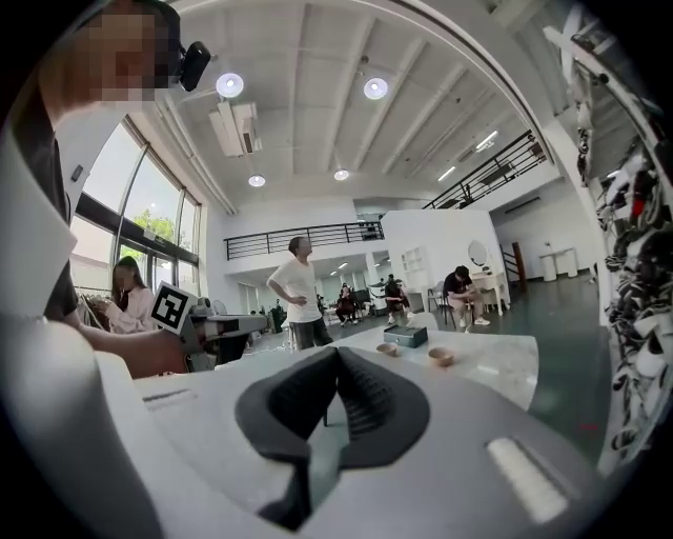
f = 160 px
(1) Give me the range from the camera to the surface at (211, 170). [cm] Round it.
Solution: Roughly 394 cm
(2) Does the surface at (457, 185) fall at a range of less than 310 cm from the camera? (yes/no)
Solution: No
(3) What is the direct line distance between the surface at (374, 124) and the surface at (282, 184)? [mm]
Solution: Roughly 4242 mm
